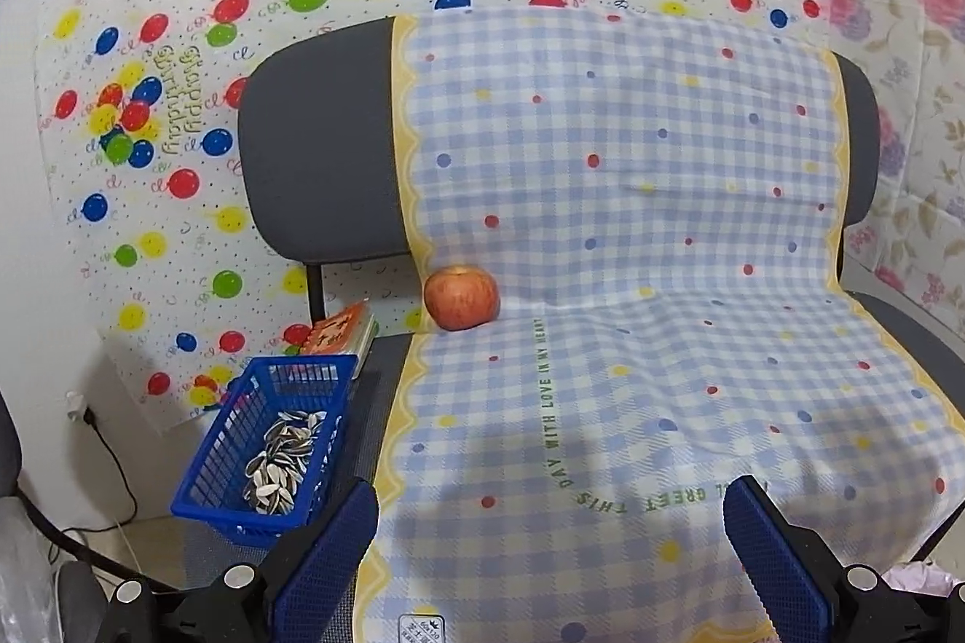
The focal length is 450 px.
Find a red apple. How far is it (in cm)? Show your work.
Location: (461, 295)
Opposite edges: (425, 304), (497, 290)
Size in pixels = √((497 − 425)² + (304 − 290)²) = 73 px
Physical size ≈ 8.1 cm
Depth = focal length × physical size / size in pixels = 450 × 8.1 / 73 = 49.9 cm
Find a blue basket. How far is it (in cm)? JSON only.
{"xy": [274, 384], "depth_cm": 34.8}
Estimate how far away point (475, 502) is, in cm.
30.0
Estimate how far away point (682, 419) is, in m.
0.346
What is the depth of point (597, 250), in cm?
51.3
